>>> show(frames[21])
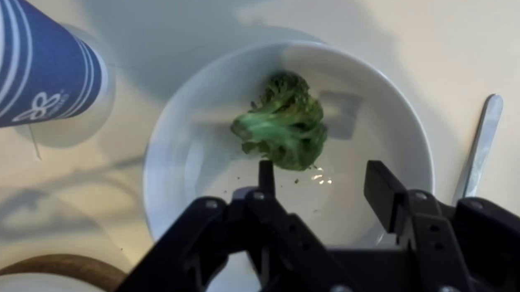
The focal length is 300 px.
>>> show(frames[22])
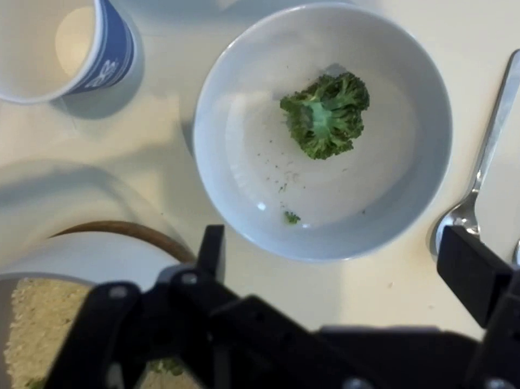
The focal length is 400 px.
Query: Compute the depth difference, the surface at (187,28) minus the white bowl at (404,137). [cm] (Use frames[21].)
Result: About 3.1 cm.
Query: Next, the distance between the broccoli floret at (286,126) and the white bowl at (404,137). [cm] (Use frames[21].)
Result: About 8.0 cm.
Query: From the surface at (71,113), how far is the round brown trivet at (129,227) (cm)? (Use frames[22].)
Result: About 10.2 cm.
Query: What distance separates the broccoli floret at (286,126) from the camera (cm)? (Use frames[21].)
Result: About 19.4 cm.
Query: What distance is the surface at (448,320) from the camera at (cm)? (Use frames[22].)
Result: About 35.9 cm.
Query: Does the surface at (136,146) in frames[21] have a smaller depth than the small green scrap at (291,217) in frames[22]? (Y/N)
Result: Y.
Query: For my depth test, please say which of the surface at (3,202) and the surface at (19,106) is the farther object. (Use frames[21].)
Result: The surface at (3,202).
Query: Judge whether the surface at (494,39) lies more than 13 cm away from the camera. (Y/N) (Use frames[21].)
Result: Y.
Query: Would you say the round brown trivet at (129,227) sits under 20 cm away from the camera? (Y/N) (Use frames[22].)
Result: N.
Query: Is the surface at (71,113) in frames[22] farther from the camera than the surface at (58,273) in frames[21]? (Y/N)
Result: Y.
